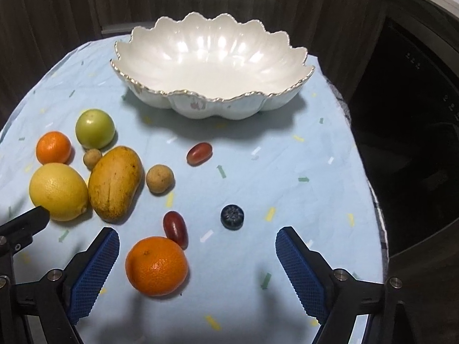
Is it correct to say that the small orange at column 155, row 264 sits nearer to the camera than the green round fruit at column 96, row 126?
Yes.

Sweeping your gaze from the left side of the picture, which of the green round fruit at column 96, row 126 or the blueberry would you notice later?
The blueberry.

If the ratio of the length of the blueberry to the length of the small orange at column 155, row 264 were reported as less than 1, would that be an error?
No.

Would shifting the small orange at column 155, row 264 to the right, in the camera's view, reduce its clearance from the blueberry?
Yes.

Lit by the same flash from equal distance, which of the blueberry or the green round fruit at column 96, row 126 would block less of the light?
The blueberry.

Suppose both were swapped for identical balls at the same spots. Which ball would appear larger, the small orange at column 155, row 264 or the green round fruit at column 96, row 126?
The small orange.

